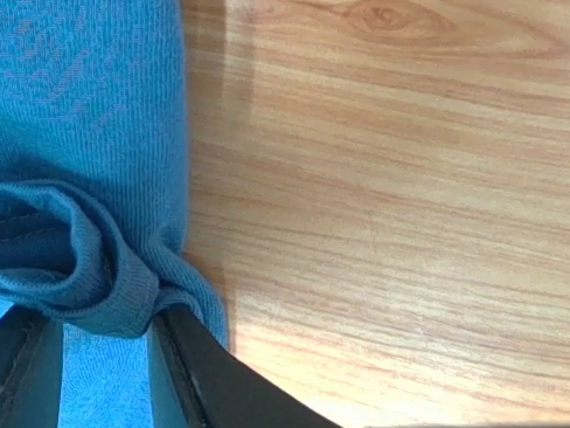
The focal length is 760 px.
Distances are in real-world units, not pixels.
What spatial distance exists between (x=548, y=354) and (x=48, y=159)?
3.53 inches

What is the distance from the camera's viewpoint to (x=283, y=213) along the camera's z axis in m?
0.13

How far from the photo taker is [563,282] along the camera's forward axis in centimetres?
12.9

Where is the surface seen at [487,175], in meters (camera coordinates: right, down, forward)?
(0.029, -0.006, 0.121)

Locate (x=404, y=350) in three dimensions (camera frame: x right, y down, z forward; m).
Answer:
(0.021, 0.025, 0.145)

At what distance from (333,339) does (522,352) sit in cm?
3.1

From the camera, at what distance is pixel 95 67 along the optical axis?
0.12 metres

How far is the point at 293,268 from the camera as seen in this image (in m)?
0.14

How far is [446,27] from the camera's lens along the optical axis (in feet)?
0.36

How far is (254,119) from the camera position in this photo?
0.12 meters

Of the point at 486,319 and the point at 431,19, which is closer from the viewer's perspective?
the point at 431,19

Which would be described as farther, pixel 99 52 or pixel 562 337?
pixel 562 337

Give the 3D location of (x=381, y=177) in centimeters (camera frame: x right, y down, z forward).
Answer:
(1.4, -0.6, 12.5)

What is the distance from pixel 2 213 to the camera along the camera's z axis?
0.418ft

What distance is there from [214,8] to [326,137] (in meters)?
0.03

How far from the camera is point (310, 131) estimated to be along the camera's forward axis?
12.3 centimetres

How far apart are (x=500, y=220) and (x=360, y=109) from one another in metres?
0.03

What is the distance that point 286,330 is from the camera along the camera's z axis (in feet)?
0.49
